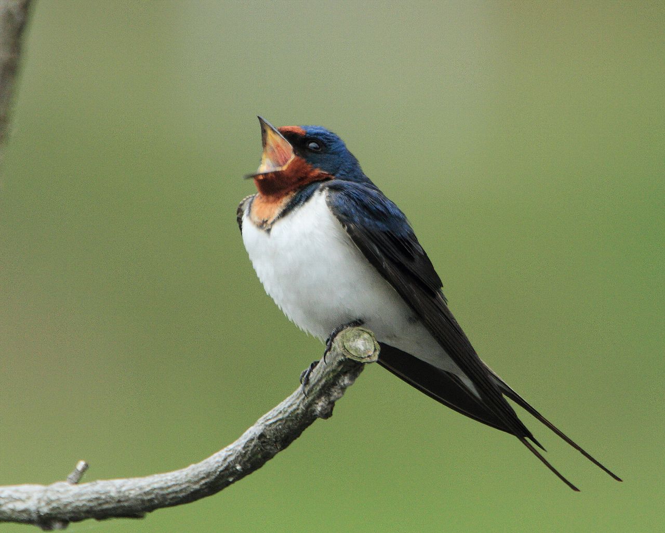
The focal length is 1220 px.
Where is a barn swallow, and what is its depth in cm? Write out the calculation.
Position in the image: (365, 276)
Opposite edges: (258, 119), (572, 489)
Apparent size = sqrt((572 - 258)^2 + (489 - 119)^2) = 485 px
True size ≈ 16.6 cm
Depth = focal length * true size / apparent size = 1220 * 16.6 / 485 = 41.8 cm
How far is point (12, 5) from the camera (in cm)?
29.3
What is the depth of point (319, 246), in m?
0.407
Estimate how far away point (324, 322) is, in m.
0.428
